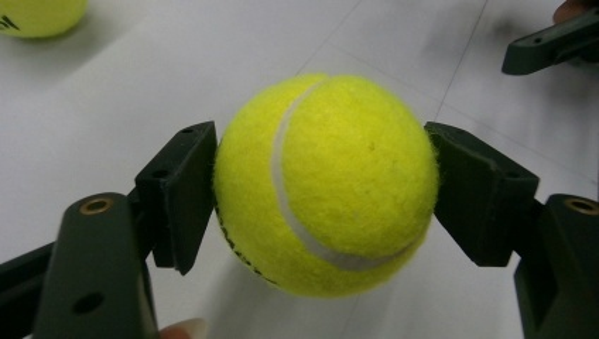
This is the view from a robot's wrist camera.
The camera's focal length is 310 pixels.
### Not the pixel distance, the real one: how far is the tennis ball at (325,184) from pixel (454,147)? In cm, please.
5.1 centimeters

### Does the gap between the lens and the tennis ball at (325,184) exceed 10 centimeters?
No

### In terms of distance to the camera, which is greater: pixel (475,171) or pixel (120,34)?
Pixel (120,34)

